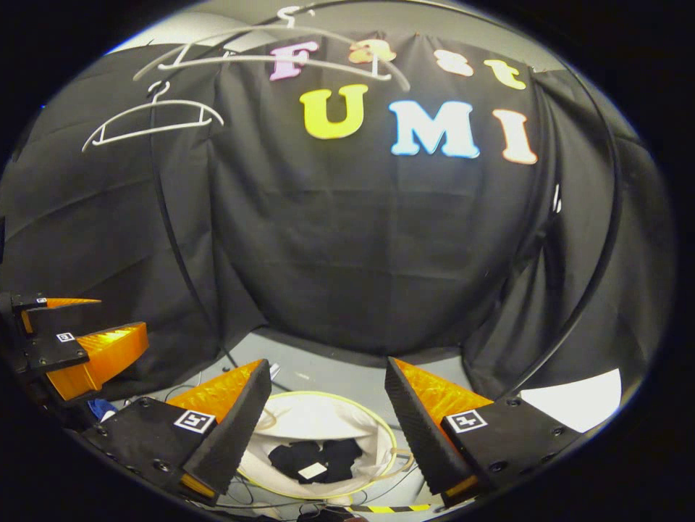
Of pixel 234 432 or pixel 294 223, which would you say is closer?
pixel 234 432

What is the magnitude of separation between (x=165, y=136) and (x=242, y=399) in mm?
1256

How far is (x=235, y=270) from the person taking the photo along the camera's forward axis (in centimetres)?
107.8

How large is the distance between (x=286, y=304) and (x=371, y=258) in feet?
1.671

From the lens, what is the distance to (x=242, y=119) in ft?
2.725

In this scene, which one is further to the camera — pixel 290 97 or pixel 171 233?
pixel 290 97

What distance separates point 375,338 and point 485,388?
0.671m

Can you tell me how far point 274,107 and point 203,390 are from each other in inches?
45.97

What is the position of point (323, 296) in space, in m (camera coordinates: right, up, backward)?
(-0.109, -0.187, -1.070)

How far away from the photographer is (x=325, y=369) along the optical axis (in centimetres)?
98.4

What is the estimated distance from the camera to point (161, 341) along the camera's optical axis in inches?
31.33

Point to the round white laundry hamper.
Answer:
(313, 421)

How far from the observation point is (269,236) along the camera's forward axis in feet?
3.306

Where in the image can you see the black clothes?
(316,458)

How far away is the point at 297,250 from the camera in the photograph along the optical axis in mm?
1013

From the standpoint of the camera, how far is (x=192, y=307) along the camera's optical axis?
0.961 meters

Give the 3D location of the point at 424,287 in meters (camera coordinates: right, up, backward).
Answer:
(0.333, -0.127, -0.953)

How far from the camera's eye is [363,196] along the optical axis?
2.927 ft

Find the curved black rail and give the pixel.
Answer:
[166, 219]
